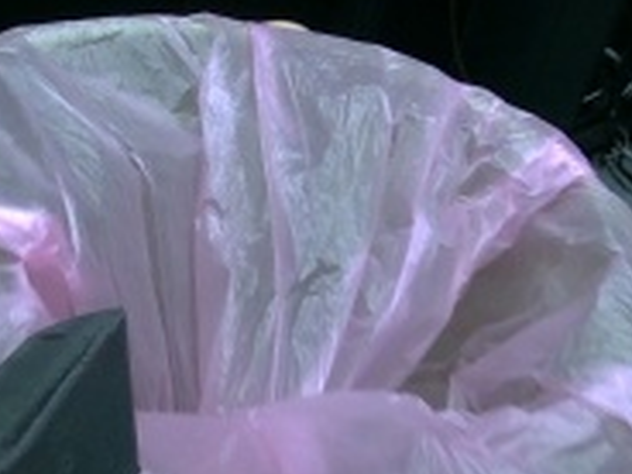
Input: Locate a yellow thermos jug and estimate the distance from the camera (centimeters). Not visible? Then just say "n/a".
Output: n/a
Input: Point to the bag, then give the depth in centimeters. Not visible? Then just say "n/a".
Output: column 303, row 259, 20.6 centimetres
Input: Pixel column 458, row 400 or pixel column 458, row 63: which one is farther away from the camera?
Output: Pixel column 458, row 63.
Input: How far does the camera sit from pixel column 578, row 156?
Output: 22.2 centimetres.
